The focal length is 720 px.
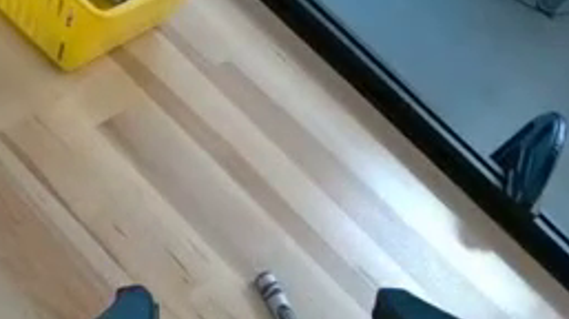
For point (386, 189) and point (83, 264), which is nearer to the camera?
point (83, 264)

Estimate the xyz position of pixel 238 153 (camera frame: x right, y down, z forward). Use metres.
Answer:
(-0.027, -0.003, 0.400)

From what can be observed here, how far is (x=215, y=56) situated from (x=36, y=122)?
0.134 meters

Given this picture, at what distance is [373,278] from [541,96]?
2.388 metres

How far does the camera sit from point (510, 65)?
264.3cm

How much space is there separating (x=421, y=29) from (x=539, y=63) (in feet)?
1.789

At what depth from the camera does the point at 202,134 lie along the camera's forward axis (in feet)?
1.297

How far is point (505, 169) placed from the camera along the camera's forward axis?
0.489 metres

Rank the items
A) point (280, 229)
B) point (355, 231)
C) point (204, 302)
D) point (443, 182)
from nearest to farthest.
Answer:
point (204, 302) → point (280, 229) → point (355, 231) → point (443, 182)

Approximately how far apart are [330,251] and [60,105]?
16.2cm

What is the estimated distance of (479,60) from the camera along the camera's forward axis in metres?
2.560

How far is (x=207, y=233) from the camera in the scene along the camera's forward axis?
35.5 cm

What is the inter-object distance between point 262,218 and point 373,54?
17.0 cm

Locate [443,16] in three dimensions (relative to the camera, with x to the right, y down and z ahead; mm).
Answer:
(554, -500, 2629)

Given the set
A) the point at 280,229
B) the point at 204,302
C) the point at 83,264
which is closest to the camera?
the point at 83,264

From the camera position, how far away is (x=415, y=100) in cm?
49.0

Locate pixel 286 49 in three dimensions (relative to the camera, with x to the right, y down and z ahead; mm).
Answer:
(0, -72, 482)

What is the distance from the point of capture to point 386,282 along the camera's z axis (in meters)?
0.397

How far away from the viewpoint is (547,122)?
50.5cm

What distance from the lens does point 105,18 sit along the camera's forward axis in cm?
33.0

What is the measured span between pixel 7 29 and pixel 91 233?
12.8cm

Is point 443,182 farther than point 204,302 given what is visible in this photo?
Yes

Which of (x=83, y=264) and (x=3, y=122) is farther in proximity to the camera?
(x=3, y=122)
